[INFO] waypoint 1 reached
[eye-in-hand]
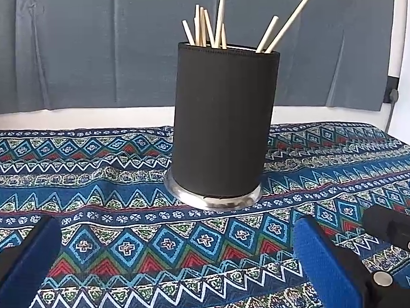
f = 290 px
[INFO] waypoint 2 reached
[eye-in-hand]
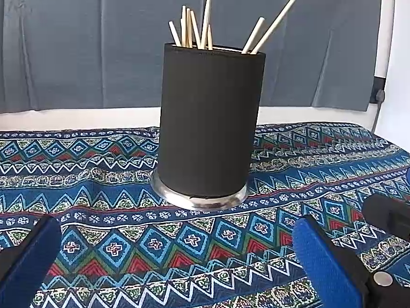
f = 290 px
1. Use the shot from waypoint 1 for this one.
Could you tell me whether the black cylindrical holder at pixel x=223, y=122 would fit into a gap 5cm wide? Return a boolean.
false
